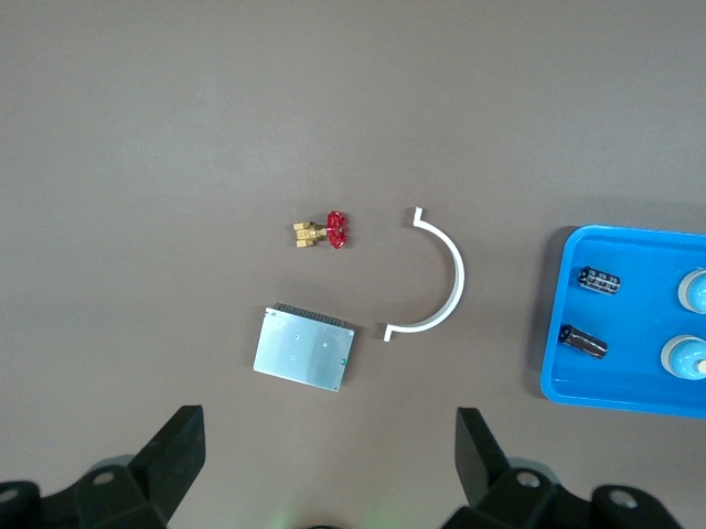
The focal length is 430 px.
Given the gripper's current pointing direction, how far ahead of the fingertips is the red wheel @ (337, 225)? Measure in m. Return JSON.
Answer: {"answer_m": 0.425}
